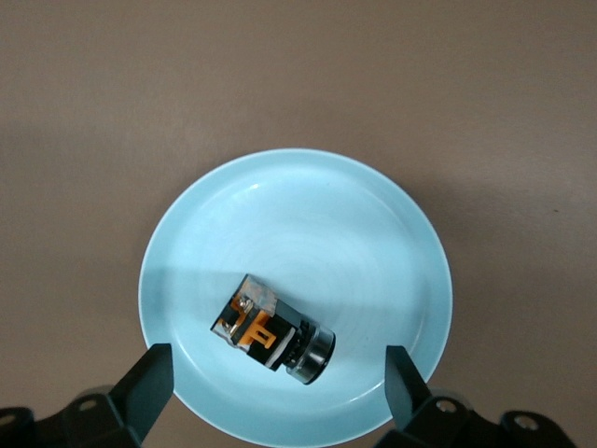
Gripper-view vertical move to the blue plate at (294, 233): Up
the orange switch at (271, 329) forward offset from the gripper tips along the gripper's axis: 36 mm
the orange switch at (271, 329) sideways correction: Left: 6 mm
lateral correction for the blue plate at (294, 233): Right: 6 mm
